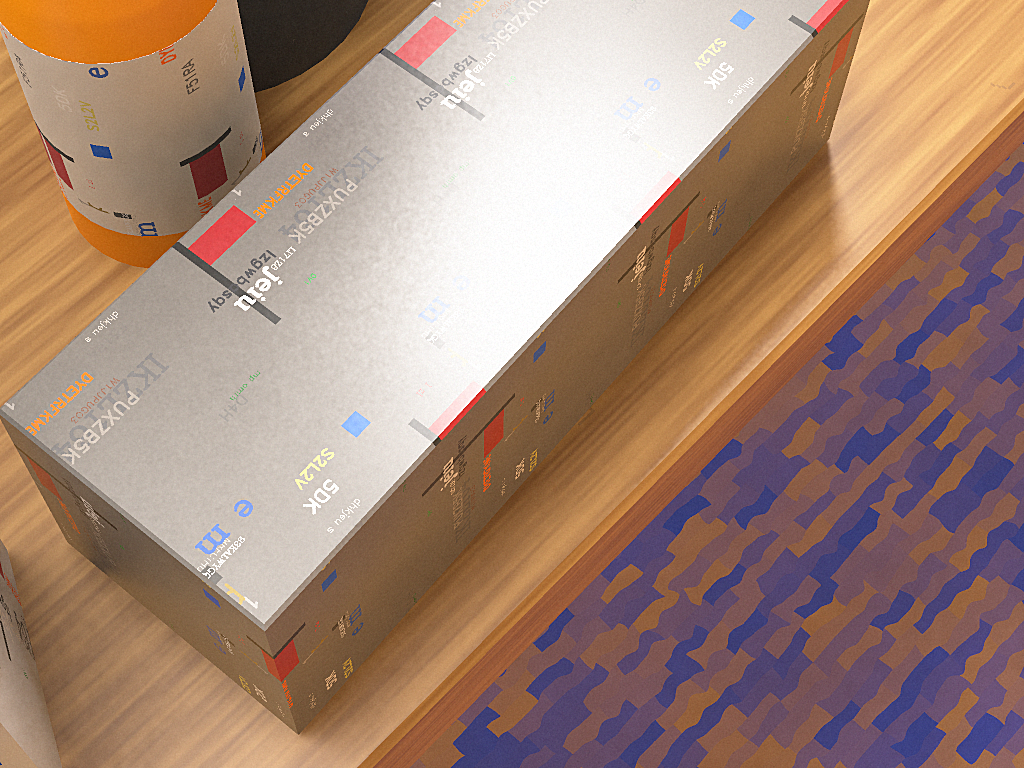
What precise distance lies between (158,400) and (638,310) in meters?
0.114

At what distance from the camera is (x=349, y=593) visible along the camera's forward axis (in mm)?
348

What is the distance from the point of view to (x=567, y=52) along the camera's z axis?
380 millimetres

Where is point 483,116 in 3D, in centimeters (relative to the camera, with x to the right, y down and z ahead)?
(-0.6, -5.6, 37.2)

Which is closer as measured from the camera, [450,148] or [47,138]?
[450,148]

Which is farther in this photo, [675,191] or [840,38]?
[840,38]

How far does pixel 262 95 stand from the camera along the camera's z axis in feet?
1.497

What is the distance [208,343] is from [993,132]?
0.219 m

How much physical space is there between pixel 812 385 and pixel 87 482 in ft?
2.909

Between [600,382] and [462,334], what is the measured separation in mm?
69

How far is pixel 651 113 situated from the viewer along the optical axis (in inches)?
14.69

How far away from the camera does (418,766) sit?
105.4cm

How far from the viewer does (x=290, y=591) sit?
1.060ft

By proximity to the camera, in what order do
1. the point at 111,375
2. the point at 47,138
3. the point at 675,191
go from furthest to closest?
the point at 47,138
the point at 675,191
the point at 111,375

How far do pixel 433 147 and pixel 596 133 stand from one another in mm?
34

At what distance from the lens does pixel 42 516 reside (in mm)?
402

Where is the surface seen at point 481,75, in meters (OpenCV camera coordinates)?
(-0.006, -0.065, 0.377)

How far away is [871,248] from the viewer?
438 millimetres

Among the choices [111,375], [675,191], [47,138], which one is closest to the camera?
[111,375]

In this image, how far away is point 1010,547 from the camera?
1123 mm

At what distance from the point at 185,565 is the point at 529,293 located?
0.086 metres

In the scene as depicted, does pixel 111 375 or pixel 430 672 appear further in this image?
pixel 430 672

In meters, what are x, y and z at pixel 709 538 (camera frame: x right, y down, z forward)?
(0.125, 0.098, 1.123)
